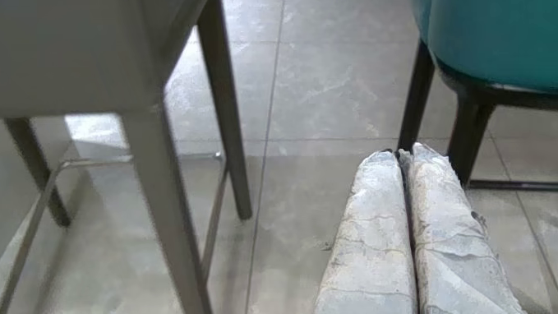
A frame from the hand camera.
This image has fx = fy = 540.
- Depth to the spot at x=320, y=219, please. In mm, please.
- About 1156 millimeters.
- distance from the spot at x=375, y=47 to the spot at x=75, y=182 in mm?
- About 1041 millimeters.
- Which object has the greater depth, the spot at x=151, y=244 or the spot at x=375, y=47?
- The spot at x=375, y=47.
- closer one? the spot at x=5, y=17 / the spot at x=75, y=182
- The spot at x=5, y=17.
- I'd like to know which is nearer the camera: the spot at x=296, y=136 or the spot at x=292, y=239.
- The spot at x=292, y=239.
